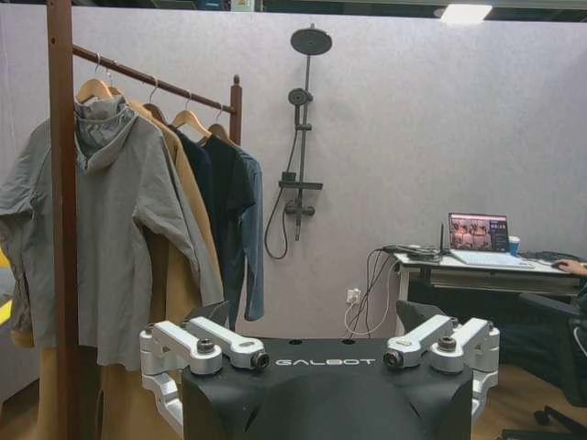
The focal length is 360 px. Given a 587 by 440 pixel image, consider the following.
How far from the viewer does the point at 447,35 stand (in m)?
2.251

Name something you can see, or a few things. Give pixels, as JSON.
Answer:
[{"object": "garment", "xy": [252, 238]}]

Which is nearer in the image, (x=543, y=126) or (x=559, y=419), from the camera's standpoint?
(x=559, y=419)

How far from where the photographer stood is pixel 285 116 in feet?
7.726

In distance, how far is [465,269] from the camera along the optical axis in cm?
186.4

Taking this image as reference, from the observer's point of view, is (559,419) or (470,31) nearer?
(559,419)

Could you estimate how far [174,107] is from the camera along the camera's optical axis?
2.366m

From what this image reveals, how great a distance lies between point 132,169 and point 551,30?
259.2cm

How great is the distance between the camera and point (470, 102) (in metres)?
2.280

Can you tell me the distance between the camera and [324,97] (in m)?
2.331

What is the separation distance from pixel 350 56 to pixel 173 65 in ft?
3.789

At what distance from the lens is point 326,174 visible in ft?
7.789

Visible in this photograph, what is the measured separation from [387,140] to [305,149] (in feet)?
1.736

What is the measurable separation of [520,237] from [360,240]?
3.386ft

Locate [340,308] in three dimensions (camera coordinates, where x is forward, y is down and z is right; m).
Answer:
(2.449, 0.569, 0.309)

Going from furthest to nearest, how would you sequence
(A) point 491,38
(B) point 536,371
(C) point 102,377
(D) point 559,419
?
(A) point 491,38
(D) point 559,419
(B) point 536,371
(C) point 102,377

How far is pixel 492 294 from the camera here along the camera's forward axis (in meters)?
2.138

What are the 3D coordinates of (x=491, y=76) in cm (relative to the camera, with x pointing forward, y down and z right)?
(225.9, -93.1, 123.2)
